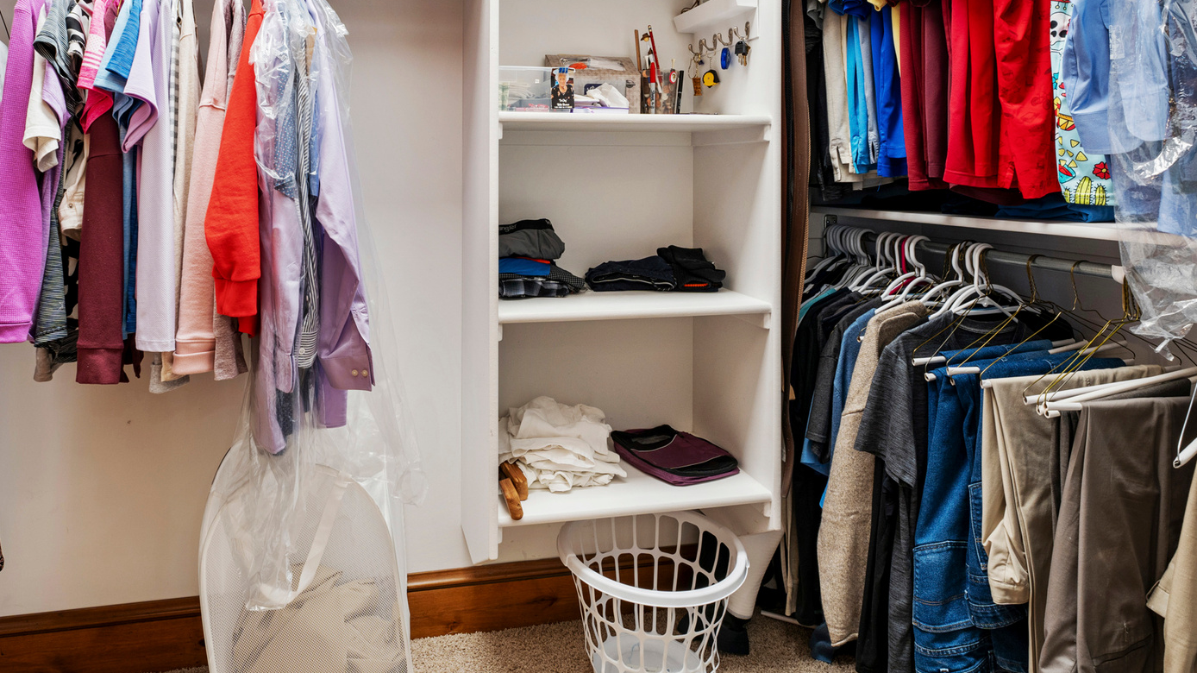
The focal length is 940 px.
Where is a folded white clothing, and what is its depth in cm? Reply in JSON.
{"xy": [562, 445], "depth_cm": 216.2}
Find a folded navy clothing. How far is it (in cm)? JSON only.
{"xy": [658, 273], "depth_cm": 219.4}
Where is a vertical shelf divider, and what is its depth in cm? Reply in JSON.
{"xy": [481, 172], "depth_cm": 200.0}
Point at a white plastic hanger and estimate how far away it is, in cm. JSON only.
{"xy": [1115, 389], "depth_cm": 163.1}
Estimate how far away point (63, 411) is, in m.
2.121
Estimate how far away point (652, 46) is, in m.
2.284
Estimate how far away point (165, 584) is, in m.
2.190
